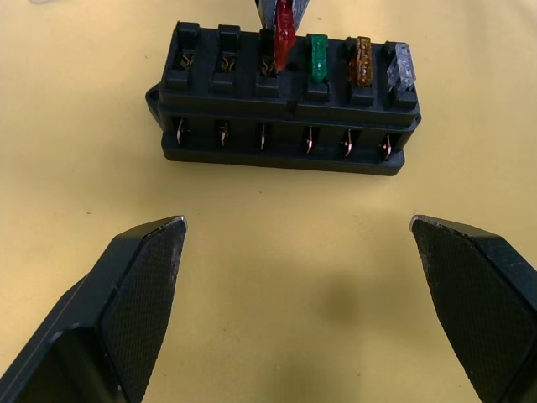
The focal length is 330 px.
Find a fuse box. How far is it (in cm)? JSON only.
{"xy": [338, 111], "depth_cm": 11.1}
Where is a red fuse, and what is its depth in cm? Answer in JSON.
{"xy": [284, 21], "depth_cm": 10.1}
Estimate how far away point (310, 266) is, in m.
0.114
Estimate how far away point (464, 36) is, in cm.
17.4
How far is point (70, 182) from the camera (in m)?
0.121
